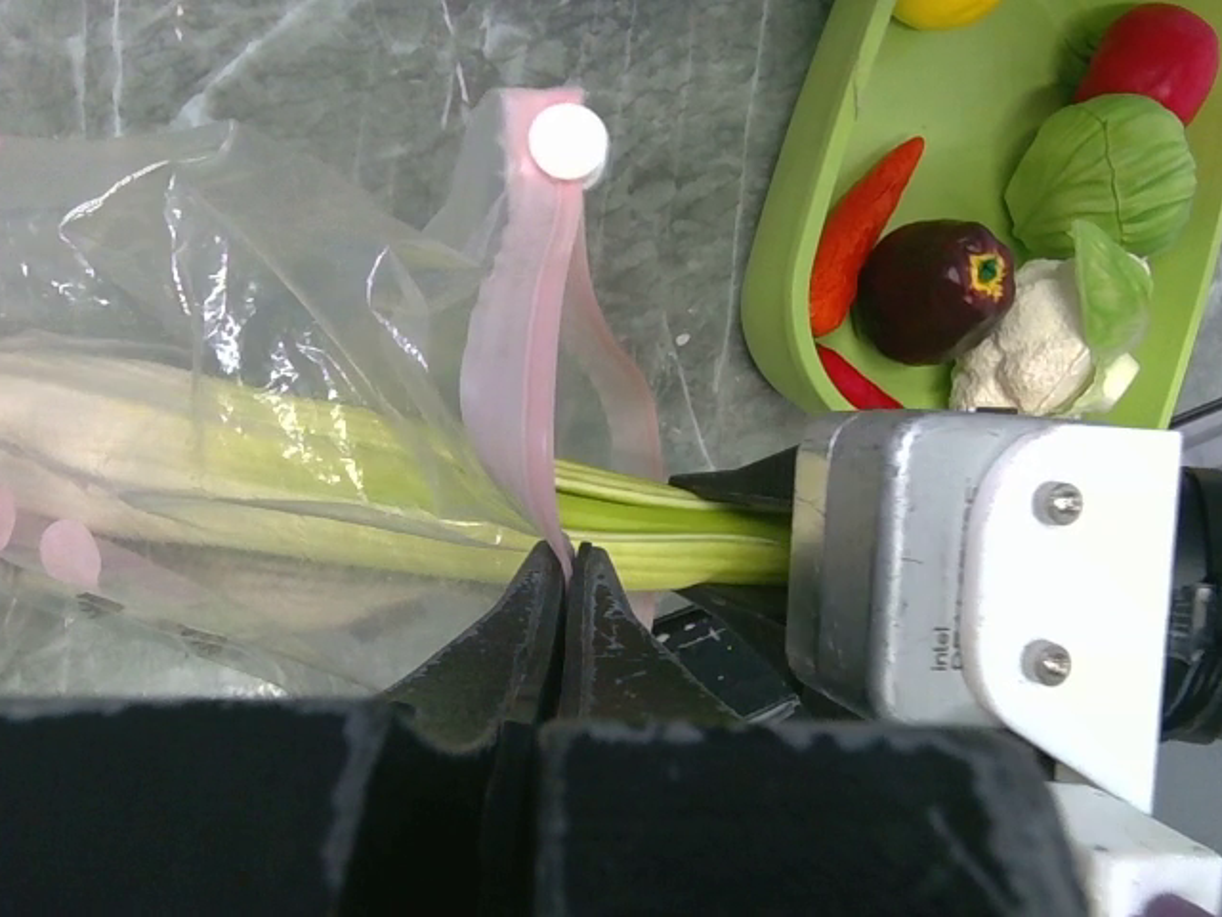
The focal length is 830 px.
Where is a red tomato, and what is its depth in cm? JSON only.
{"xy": [1156, 62], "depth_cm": 46.4}
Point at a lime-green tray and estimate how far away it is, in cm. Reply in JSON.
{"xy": [965, 86], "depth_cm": 48.5}
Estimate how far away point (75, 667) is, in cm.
31.2
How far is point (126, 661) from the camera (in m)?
0.32
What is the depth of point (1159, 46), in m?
0.47
